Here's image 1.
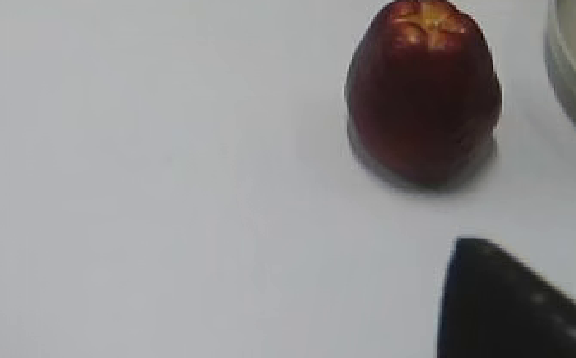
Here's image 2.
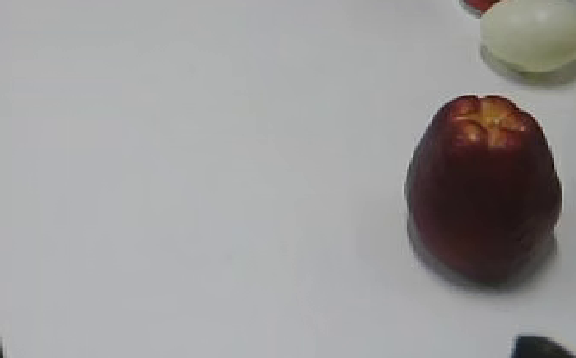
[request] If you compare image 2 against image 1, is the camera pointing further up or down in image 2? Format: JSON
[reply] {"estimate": "up"}
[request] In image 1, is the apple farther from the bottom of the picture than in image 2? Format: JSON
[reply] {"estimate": "yes"}
